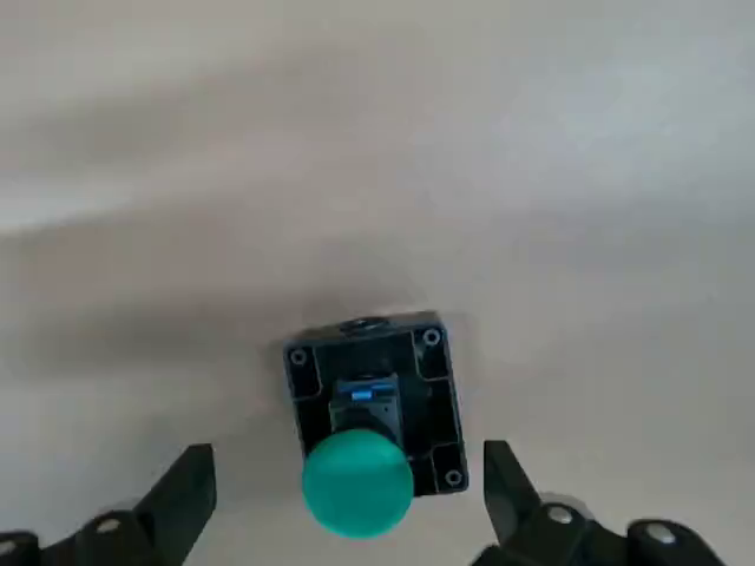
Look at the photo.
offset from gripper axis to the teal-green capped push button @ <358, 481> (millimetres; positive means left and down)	(-1, 16)
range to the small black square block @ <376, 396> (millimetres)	192
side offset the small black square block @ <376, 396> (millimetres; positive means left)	-7
